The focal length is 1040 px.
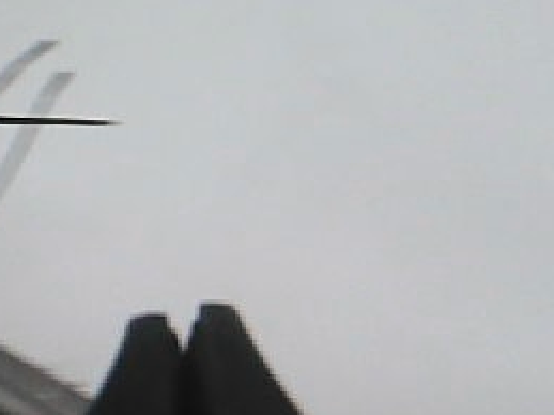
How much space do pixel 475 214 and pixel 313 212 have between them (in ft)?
0.170

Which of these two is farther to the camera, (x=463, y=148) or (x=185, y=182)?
(x=185, y=182)

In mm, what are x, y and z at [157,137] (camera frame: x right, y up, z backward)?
(-44, 25, -379)

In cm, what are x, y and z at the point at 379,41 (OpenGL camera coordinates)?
(3.6, 5.8, -36.8)

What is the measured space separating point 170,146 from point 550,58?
13.3 cm

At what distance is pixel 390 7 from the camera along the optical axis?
1.222ft

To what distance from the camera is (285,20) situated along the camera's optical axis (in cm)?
38.4

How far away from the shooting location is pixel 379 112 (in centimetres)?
35.7

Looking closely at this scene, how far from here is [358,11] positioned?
375 millimetres

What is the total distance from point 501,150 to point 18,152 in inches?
7.05

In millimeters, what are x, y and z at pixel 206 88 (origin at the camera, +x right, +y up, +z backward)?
(-26, 44, -382)

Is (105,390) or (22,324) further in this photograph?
(22,324)

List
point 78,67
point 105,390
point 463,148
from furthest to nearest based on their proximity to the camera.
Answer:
point 78,67, point 463,148, point 105,390

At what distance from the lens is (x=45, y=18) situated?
1.377 ft

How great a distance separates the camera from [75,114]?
0.395 meters

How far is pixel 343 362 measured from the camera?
327mm

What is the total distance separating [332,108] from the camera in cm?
36.3

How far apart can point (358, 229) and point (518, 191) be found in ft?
0.167

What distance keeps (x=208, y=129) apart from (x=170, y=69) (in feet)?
0.108

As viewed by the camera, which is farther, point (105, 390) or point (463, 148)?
point (463, 148)

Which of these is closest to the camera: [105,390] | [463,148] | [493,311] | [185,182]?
[105,390]

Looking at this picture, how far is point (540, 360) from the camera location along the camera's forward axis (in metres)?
0.313

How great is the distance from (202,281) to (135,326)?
9.46 inches
